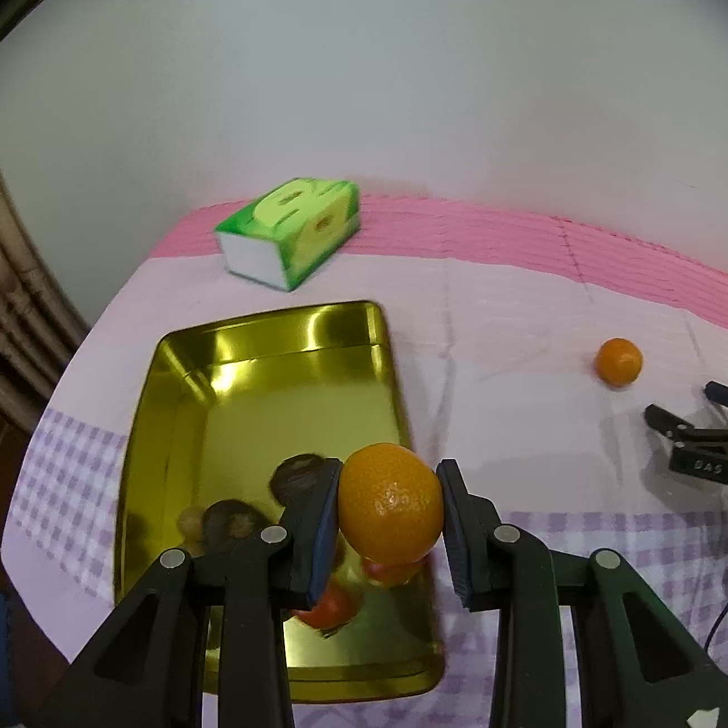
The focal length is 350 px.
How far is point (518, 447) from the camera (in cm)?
21.7
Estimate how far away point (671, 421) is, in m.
0.192
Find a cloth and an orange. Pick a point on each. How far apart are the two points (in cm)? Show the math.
Cloth: pixel (500, 304), depth ≈ 29.7 cm
Orange: pixel (388, 494), depth ≈ 9.0 cm
Gap in the image plane ≈ 14.1 cm
Depth gap = 29.7 - 9.0 = 20.7 cm
Distance = √(gap in the image plane² + depth gap²) = √(14.1² + 20.7²) = 25.0 cm
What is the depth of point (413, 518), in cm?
8.9
